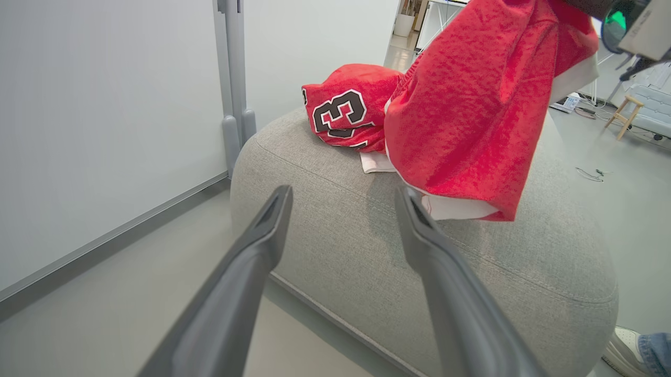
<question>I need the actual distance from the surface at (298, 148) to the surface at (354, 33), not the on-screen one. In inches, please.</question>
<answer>33.0 inches</answer>
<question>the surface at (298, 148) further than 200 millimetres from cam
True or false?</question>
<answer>true</answer>
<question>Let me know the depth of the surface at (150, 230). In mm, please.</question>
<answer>606 millimetres</answer>
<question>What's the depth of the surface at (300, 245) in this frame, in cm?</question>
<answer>36.5 centimetres</answer>
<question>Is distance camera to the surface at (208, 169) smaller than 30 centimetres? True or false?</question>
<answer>false</answer>
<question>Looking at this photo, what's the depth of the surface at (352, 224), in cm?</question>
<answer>31.9 centimetres</answer>
